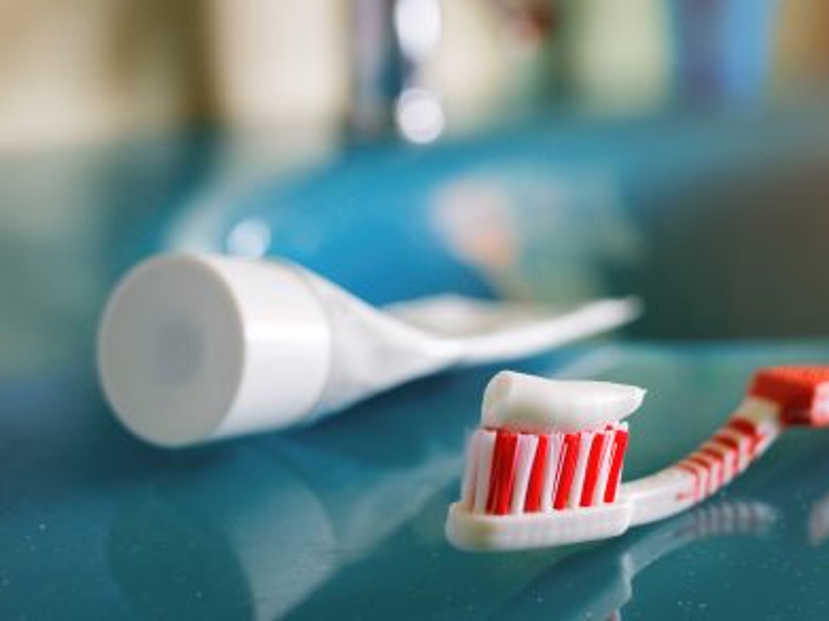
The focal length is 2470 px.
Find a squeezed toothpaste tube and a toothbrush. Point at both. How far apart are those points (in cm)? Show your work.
Squeezed toothpaste tube: pixel (293, 344), depth ≈ 50.4 cm
Toothbrush: pixel (590, 431), depth ≈ 44.6 cm
Difference in the image plane ≈ 6.4 cm
Depth difference = 50.4 - 44.6 = 5.8 cm
Total distance = sqrt(difference in the image plane^2 + depth difference^2) = sqrt(6.4^2 + 5.8^2) = 8.6 cm
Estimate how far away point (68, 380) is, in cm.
57.6
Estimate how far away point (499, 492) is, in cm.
44.1
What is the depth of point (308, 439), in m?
0.536
